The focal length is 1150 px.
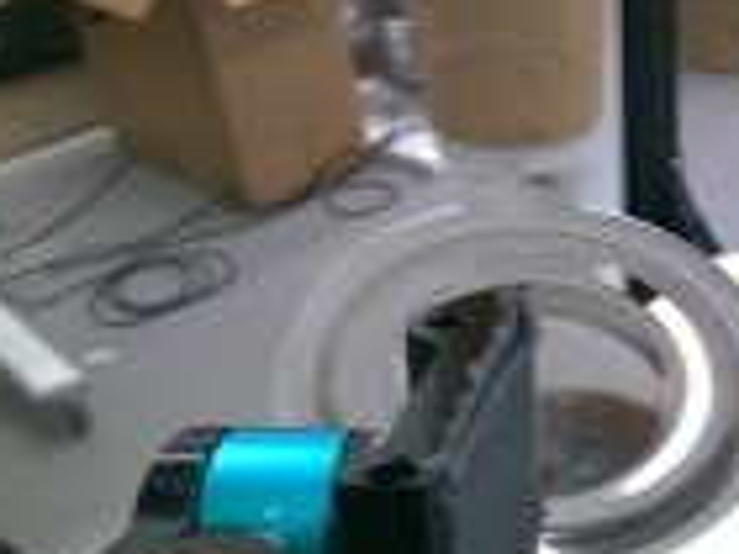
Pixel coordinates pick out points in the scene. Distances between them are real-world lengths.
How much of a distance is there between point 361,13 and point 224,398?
1.13 m

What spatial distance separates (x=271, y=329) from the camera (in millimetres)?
1914

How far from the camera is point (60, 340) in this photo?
6.494 ft

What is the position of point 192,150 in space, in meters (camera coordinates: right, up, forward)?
(-0.319, 0.240, 2.367)

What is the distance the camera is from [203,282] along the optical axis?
208.7 cm

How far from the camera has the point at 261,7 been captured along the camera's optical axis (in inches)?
85.15

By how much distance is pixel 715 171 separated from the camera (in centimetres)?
221.7

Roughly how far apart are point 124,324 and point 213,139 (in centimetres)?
44.5

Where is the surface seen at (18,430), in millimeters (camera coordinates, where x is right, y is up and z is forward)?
(-476, -219, 1781)

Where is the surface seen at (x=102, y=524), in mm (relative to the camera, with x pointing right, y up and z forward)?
(-322, -315, 1559)

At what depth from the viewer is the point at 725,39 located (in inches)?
101.02

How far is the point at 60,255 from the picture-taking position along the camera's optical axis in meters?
2.24

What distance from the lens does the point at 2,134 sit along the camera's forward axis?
263.9 cm

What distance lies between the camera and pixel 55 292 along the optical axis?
212.3 centimetres
